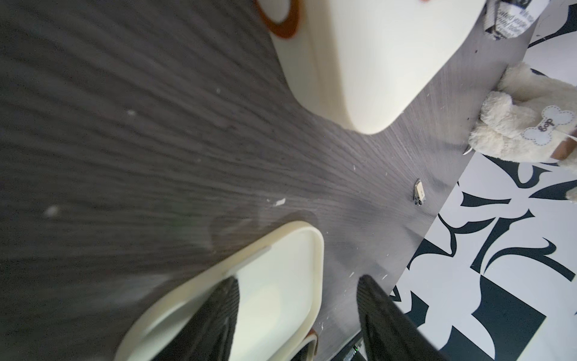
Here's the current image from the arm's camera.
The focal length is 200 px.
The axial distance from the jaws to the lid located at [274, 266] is 0.6 inches.
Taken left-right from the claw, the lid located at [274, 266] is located 0.4 inches left.
